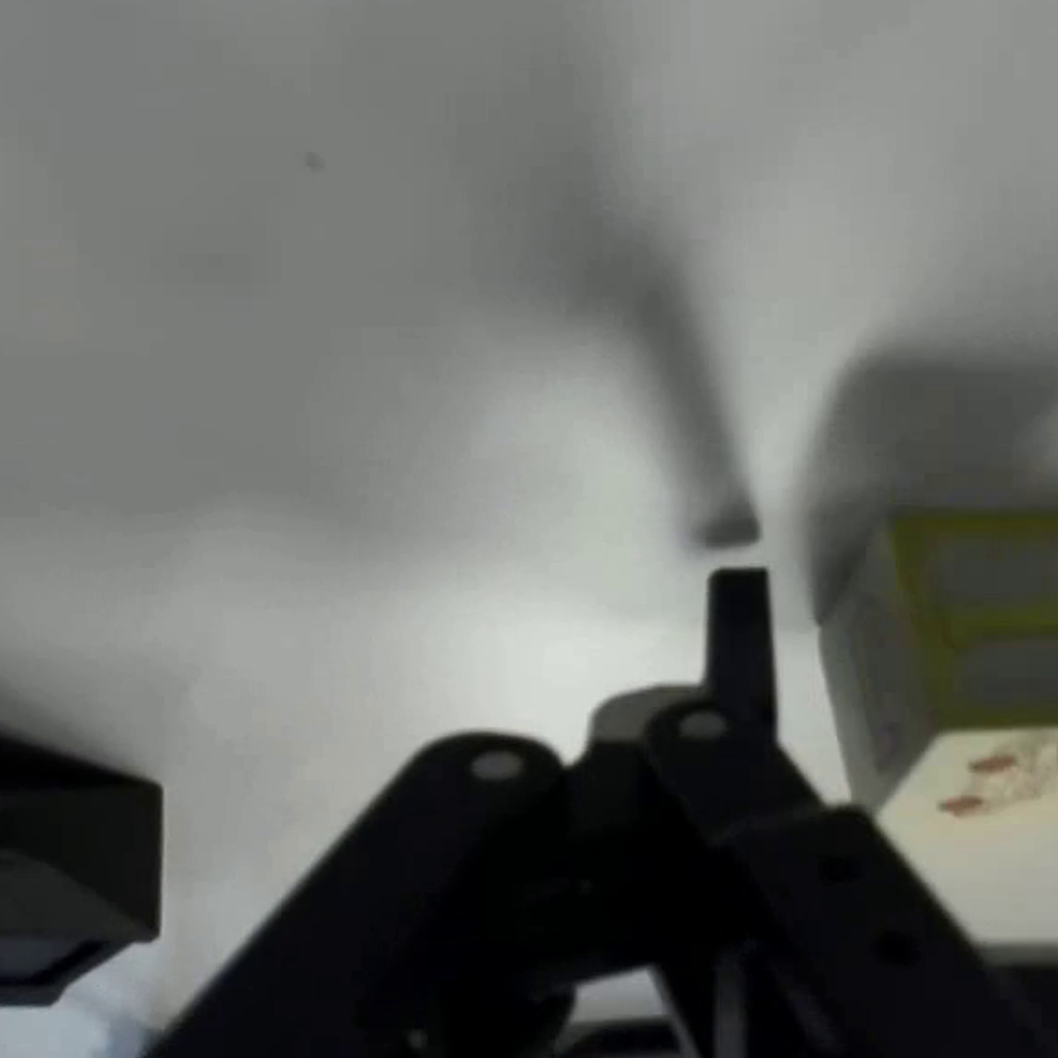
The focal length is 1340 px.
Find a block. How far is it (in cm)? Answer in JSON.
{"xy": [991, 680], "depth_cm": 15.4}
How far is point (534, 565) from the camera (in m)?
0.17
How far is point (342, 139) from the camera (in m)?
0.11
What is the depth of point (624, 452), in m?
0.15
